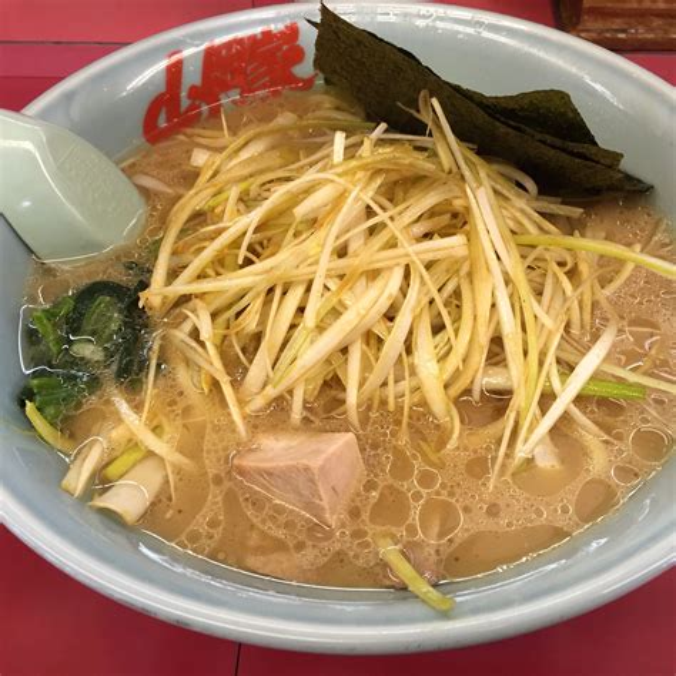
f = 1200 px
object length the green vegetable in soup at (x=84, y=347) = 0.05 m
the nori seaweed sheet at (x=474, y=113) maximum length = 0.11 m
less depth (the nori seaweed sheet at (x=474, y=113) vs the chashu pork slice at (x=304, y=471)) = the chashu pork slice
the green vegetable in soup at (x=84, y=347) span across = 0.03 m
